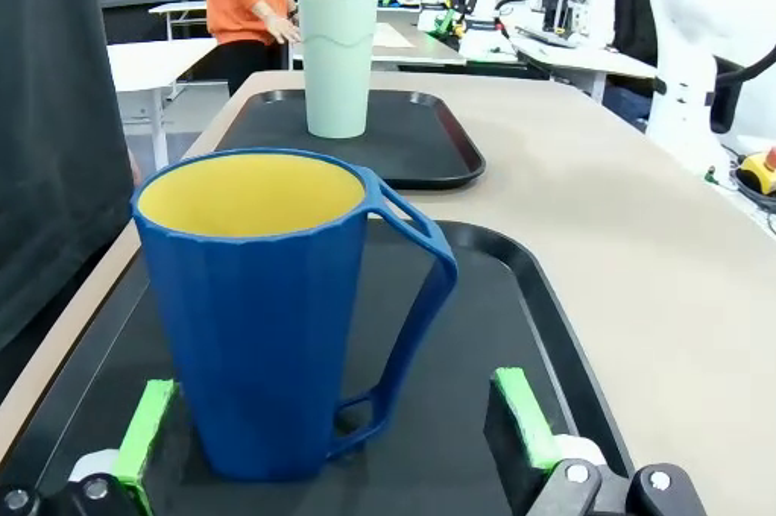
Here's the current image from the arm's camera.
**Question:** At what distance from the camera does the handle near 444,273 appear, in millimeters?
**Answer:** I'd estimate 182 mm.

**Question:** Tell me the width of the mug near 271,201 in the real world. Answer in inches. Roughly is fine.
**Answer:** That'd be about 4 in.

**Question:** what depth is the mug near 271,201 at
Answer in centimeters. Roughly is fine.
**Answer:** That's 20 cm.

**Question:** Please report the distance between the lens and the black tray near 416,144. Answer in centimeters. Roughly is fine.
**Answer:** Estimated at 58 cm.

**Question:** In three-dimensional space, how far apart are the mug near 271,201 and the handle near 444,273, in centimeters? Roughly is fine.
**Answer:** 7 cm

